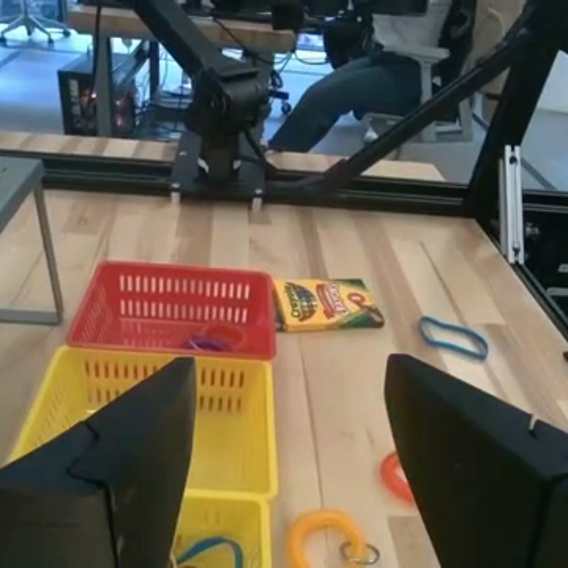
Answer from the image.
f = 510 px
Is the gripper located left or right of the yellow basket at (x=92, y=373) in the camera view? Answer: Right.
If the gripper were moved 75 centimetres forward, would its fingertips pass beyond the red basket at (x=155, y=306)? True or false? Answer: True.
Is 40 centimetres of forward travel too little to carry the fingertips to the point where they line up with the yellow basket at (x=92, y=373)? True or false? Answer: False.
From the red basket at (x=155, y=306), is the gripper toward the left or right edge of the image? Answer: Right.
